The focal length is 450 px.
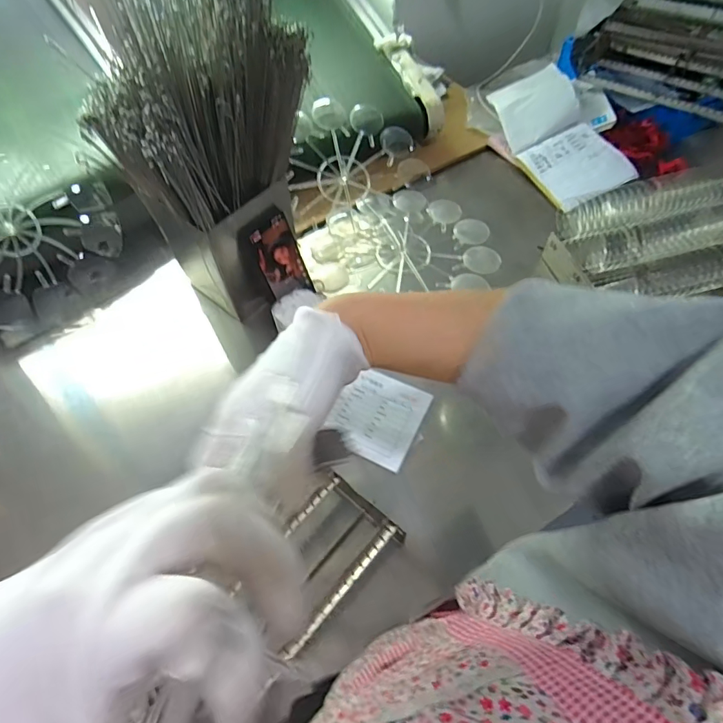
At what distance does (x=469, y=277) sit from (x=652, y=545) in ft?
2.011

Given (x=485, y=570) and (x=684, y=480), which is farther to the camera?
(x=485, y=570)

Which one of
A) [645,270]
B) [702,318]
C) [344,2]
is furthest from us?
[344,2]

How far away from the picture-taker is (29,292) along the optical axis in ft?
2.414

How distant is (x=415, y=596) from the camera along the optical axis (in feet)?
2.800

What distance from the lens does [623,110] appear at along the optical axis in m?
0.910

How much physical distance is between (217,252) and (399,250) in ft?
1.127

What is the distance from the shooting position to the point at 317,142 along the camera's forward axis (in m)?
0.850

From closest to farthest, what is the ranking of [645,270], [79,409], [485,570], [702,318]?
[702,318] → [485,570] → [645,270] → [79,409]

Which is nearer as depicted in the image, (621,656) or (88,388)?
(621,656)

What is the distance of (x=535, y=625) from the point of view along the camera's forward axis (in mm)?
289

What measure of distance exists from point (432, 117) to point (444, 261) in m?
0.324

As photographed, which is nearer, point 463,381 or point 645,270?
point 463,381

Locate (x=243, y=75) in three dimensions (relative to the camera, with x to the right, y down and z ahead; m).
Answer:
(-0.139, -0.336, 0.522)

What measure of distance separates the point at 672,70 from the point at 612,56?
0.397 feet

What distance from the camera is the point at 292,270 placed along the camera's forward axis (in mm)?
724

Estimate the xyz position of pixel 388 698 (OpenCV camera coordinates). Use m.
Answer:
(0.015, 0.184, 0.250)

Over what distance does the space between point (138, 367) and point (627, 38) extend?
5.125 feet

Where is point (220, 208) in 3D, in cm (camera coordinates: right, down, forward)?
(-18.9, -20.5, 59.4)

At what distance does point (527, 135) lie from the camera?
92.6 centimetres

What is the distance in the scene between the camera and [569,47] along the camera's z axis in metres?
1.022

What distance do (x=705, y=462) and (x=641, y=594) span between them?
2.89 inches

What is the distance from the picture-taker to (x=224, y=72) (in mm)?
510
